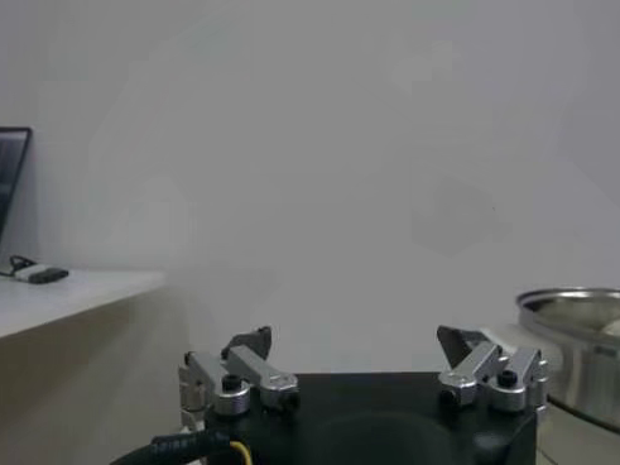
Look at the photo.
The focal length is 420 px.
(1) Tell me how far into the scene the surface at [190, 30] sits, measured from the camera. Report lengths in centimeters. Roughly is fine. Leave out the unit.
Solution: 67
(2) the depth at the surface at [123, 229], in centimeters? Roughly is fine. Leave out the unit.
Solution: 70
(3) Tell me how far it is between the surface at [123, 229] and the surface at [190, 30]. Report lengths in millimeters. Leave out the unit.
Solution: 337
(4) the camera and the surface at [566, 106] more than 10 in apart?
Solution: Yes
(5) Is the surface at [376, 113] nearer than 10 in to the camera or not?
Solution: No
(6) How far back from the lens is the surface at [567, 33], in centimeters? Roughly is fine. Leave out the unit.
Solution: 61
